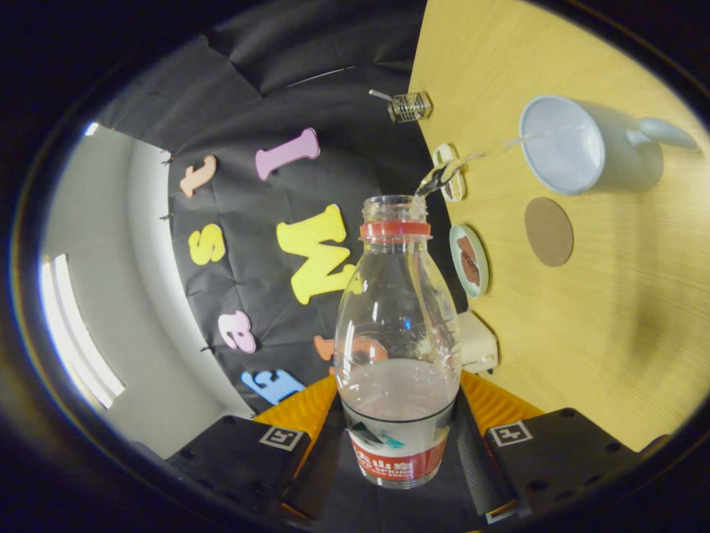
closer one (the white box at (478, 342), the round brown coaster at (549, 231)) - The round brown coaster.
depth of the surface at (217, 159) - 942 mm.
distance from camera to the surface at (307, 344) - 986 mm.
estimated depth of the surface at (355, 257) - 864 mm.
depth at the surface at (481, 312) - 736 mm.
